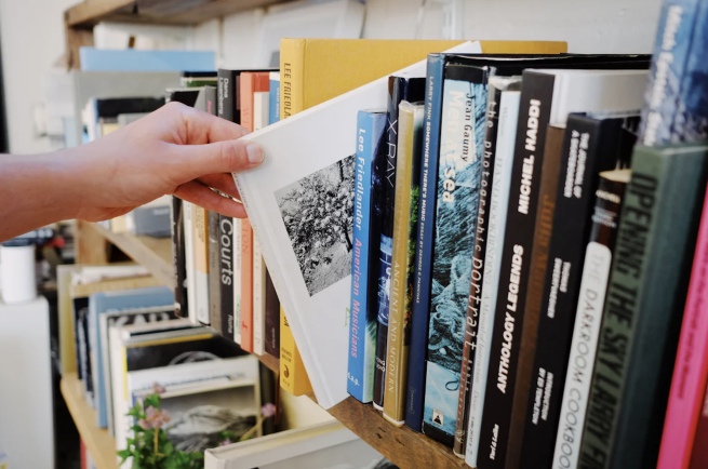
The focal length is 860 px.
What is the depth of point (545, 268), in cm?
59.1
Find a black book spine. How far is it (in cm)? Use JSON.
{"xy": [476, 271], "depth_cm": 64.8}
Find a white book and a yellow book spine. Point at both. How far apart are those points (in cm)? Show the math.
White book: at (491, 263), depth ~ 63.4 cm
Yellow book spine: at (400, 270), depth ~ 71.0 cm
Offset in the image plane ~ 6.4 cm
Depth offset = 71.0 - 63.4 = 7.6 cm
Total distance = sqrt(offset in the image plane**2 + depth offset**2) = sqrt(6.4**2 + 7.6**2) = 9.9 cm
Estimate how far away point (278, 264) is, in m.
0.73
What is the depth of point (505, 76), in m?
0.62
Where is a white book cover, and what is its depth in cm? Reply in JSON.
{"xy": [316, 224], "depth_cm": 74.2}
